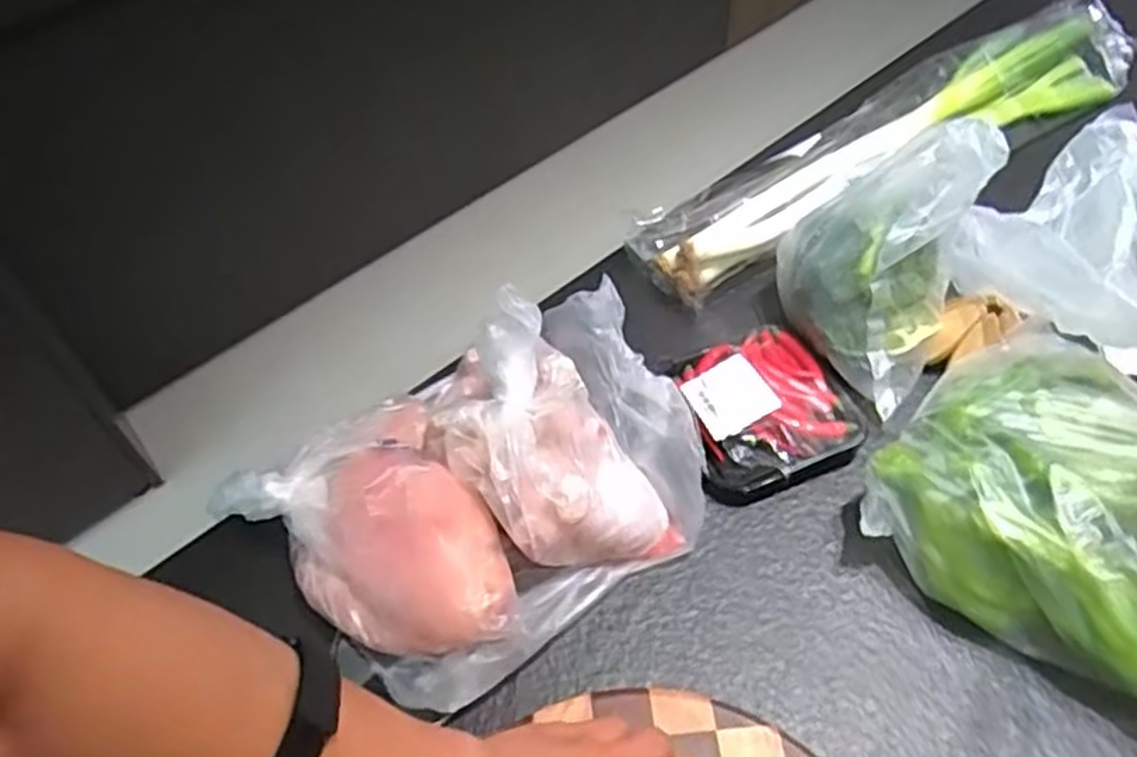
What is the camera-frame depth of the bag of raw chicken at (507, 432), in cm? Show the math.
Edges: (327, 618), (671, 380)
Actual size across the view ≈ 31.0 cm
Size in the image = √((671 − 327)² + (618 − 380)²) = 418 px
Focal length ≈ 830 px
Distance = focal length × actual size ÷ size in the image = 830 × 31.0 ÷ 418 = 61.6 cm
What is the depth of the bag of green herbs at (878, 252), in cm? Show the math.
Edges: (996, 126), (880, 417)
Actual size across the view ≈ 25.2 cm
Size in the image = √((996 − 880)² + (417 − 126)²) = 313 px
Distance = focal length × actual size ÷ size in the image = 830 × 25.2 ÷ 313 = 66.8 cm
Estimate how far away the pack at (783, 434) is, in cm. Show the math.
Edges: (704, 478), (863, 414)
Actual size across the view ≈ 14.1 cm
Size in the image = √((863 − 704)² + (478 − 414)²) = 171 px
Distance = focal length × actual size ÷ size in the image = 830 × 14.1 ÷ 171 = 68.4 cm
